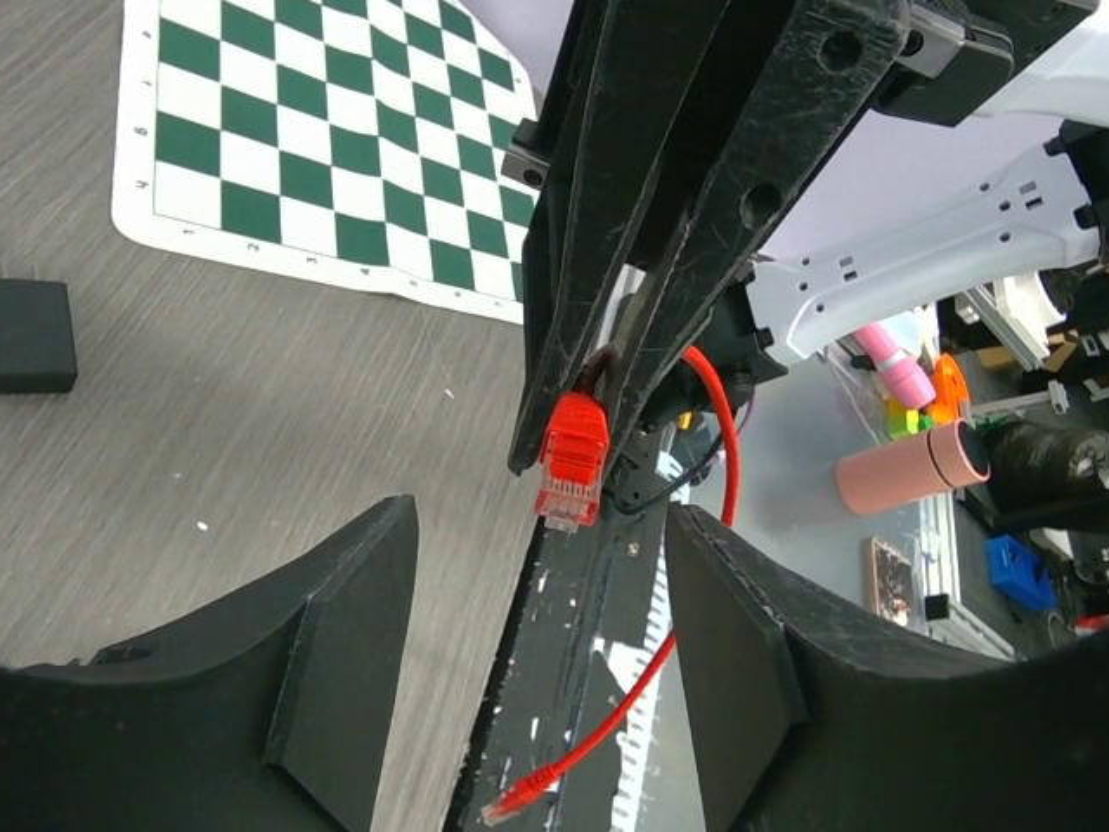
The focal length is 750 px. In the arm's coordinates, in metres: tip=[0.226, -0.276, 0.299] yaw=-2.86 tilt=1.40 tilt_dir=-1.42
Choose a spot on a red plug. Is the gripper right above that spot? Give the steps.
Red plug: at (579, 441)
Spot straight below the gripper: (179, 681)
Offset right in the picture ~ 0.012 m
Offset up in the picture ~ 0.019 m
Picture right, in the arm's axes = (cos(yaw), sin(yaw)) = (cos(-2.86), sin(-2.86)) = (-0.961, -0.278)
Picture up, in the arm's axes = (-sin(yaw), cos(yaw)) = (0.278, -0.961)
Move = offset right * picture right + offset up * picture up = 0.012 * (-0.961, -0.278) + 0.019 * (0.278, -0.961) = (-0.006, -0.022) m
Target = tip + move = (0.226, -0.276) + (-0.006, -0.022) = (0.220, -0.298) m
Distance to move = sqrt((-0.006)**2 + (-0.022)**2) = 0.023 m
Lined up (within 0.02 m)? 0.023 >= 0.02, so no
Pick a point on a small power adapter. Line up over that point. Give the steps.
Small power adapter: at (23, 307)
Spot straight below the gripper: (179, 681)
Offset right in the picture ~ -0.109 m
Offset up in the picture ~ 0.151 m
Picture right, in the arm's axes = (cos(yaw), sin(yaw)) = (cos(-2.86), sin(-2.86)) = (-0.961, -0.278)
Picture up, in the arm's axes = (-sin(yaw), cos(yaw)) = (0.278, -0.961)
Move = offset right * picture right + offset up * picture up = -0.109 * (-0.961, -0.278) + 0.151 * (0.278, -0.961) = (0.147, -0.115) m
Target = tip + move = (0.226, -0.276) + (0.147, -0.115) = (0.373, -0.391) m
Distance to move = sqrt(0.147**2 + (-0.115)**2) = 0.187 m
Lined up to begin with (within 0.02 m)? 0.187 >= 0.02, so no
